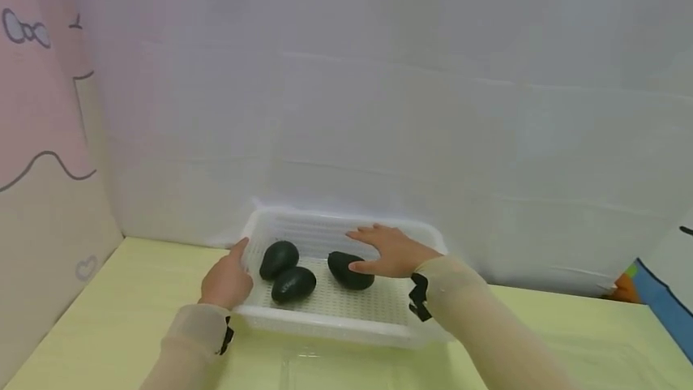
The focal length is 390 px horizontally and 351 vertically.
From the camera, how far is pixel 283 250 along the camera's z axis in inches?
27.25

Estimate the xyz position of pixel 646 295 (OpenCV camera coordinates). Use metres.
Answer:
(0.523, 0.198, 0.765)

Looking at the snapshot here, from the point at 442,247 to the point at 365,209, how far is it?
156mm

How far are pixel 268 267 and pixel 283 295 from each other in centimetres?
7.4

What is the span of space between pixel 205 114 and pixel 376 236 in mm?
357

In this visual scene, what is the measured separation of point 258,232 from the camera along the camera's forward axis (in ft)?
2.211

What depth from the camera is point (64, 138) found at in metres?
0.535

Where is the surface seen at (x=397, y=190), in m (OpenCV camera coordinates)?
(0.084, -0.008, 0.673)

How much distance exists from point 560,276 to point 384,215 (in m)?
0.358

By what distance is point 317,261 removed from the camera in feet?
2.299

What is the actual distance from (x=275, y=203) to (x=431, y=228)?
27.6 centimetres

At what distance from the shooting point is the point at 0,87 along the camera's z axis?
0.400 meters

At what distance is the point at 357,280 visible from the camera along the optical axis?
0.678 m

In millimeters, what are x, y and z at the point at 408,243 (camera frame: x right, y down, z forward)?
(82, 74, 543)

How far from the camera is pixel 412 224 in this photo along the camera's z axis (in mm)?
692

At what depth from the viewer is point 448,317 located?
44.4 cm

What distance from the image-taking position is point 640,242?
74.5 cm

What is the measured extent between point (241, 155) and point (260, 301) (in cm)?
27.8
